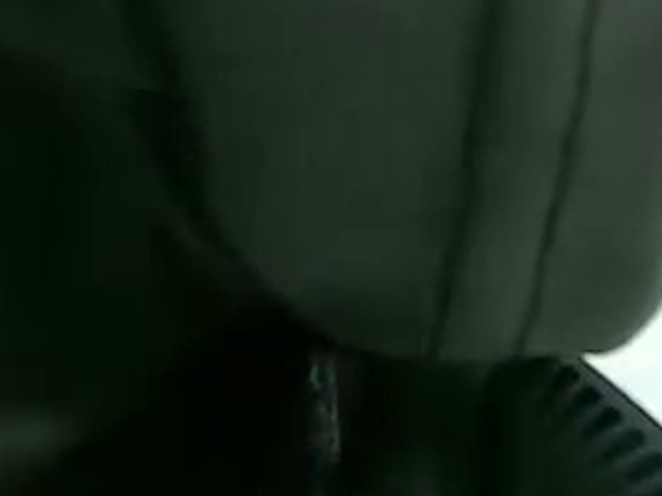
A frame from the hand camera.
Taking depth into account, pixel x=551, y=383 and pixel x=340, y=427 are 0.023 m apart.
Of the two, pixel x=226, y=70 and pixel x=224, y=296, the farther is pixel x=224, y=296.
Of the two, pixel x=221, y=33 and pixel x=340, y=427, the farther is pixel x=340, y=427.
